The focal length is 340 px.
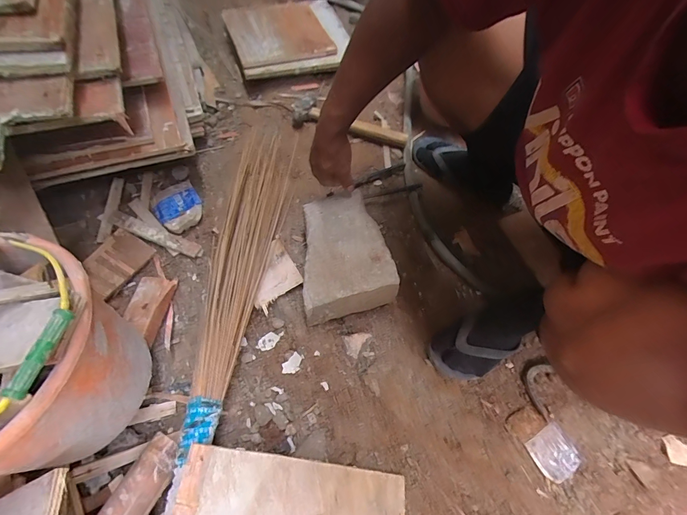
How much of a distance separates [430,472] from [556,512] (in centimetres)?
20.5

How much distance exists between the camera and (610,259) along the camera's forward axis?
10.18 inches

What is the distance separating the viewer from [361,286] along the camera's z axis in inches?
21.95

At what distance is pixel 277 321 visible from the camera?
2.123 feet

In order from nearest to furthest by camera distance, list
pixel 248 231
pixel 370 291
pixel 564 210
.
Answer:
pixel 564 210
pixel 370 291
pixel 248 231

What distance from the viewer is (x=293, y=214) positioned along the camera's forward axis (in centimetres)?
74.2

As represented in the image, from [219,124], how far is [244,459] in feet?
2.42

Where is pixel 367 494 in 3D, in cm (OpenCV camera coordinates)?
(3.5, 34.4, 49.2)

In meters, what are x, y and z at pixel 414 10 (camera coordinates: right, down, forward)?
(0.080, -0.280, 0.385)

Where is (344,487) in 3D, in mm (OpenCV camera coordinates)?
(1, 331, 489)

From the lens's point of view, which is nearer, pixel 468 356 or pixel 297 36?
pixel 468 356

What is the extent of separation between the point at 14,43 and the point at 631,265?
739 mm

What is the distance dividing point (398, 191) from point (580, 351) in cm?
59.1

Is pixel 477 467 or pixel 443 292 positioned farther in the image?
pixel 443 292

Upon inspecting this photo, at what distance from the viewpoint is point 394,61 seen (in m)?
0.43

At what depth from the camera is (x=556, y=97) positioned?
297 mm

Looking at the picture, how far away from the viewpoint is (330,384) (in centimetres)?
58.8

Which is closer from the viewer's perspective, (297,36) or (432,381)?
(432,381)

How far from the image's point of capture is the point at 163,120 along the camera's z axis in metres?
0.65

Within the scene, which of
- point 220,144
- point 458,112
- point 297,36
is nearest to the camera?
point 458,112

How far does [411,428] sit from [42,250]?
571mm

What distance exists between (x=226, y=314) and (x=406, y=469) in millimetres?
384

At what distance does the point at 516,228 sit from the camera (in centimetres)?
76.3
